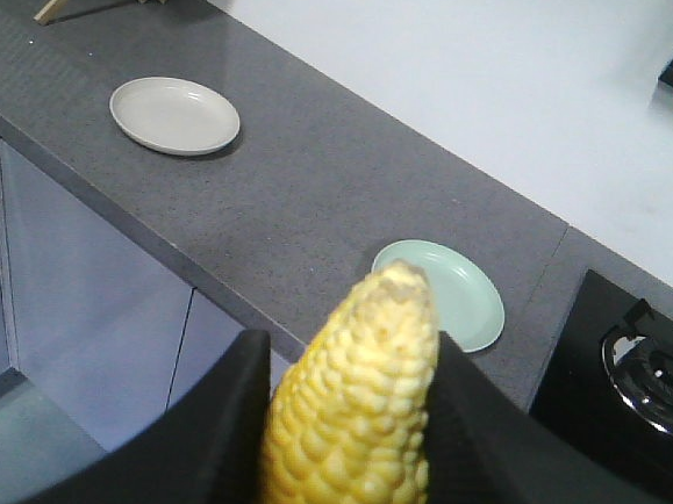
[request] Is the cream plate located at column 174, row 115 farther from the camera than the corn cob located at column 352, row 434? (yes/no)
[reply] yes
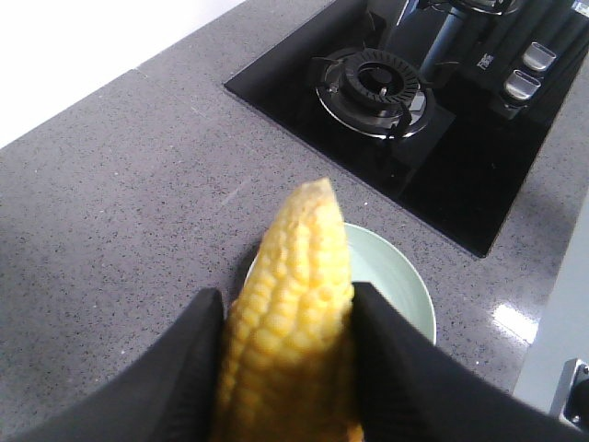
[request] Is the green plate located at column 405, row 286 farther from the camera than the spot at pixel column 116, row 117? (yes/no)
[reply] no
